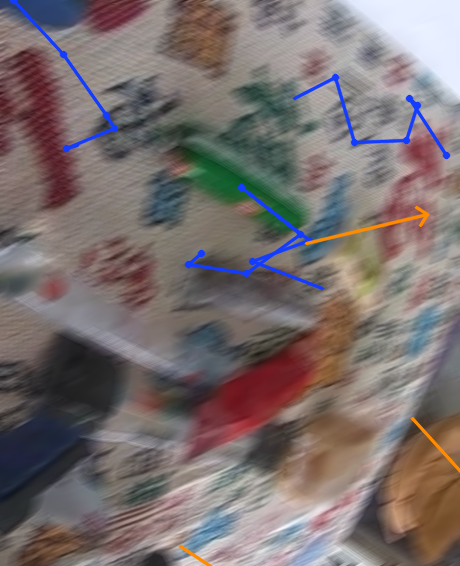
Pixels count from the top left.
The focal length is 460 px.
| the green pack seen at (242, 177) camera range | 0.194 m |
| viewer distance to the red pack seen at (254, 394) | 0.253 m |
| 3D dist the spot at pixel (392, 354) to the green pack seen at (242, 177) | 0.335 m |
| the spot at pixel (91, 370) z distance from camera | 0.187 m |
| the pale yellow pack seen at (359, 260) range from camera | 0.300 m |
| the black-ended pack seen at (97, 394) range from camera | 0.189 m |
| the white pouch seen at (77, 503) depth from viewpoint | 0.178 m |
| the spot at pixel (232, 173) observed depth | 0.189 m |
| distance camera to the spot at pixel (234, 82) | 0.193 m |
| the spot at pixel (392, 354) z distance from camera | 0.459 m |
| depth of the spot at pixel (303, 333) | 0.313 m |
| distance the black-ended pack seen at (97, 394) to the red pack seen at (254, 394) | 0.095 m |
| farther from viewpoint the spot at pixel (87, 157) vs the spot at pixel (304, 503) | the spot at pixel (304, 503) |
